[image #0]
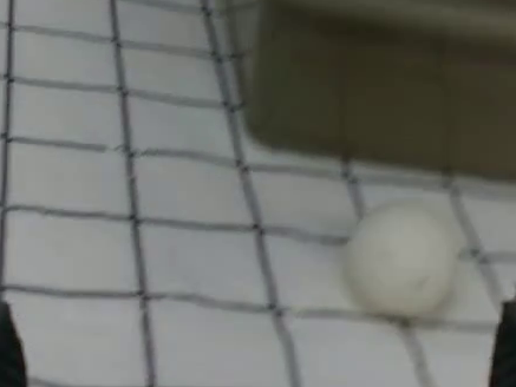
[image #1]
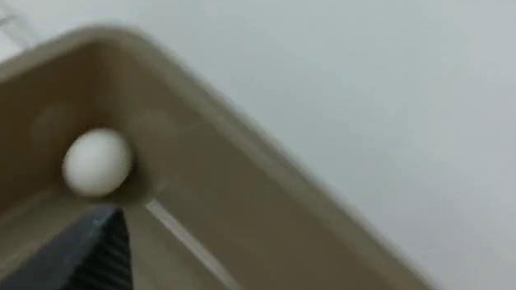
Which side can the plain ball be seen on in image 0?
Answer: right
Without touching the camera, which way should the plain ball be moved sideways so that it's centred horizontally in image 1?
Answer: right
